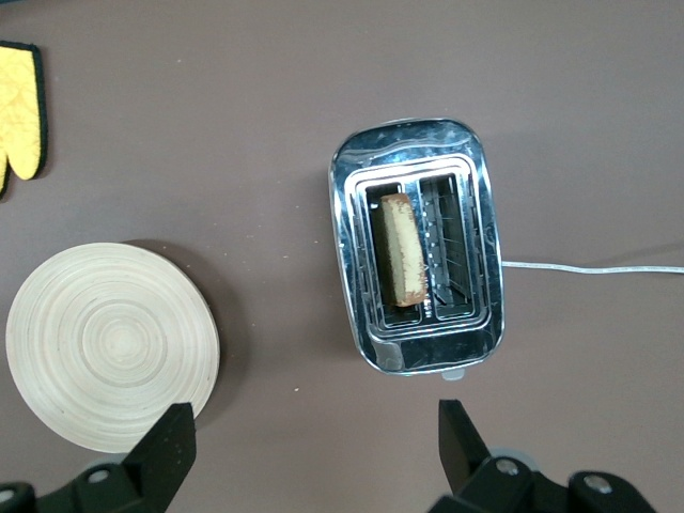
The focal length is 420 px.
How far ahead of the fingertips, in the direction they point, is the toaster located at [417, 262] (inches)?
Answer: About 7.7 in along the axis.
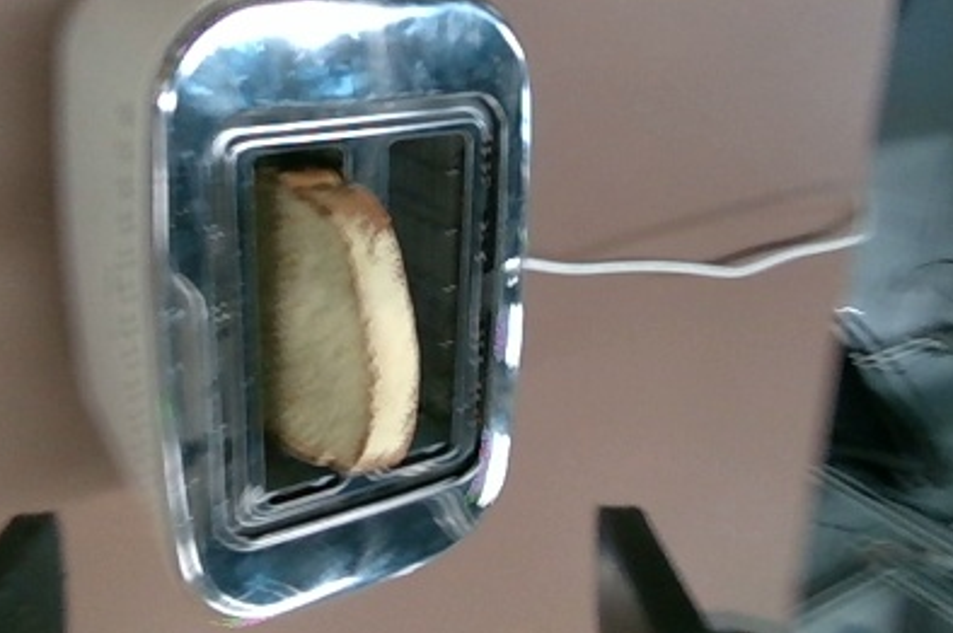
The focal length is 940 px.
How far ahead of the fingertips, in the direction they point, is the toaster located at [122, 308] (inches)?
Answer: About 7.6 in along the axis.
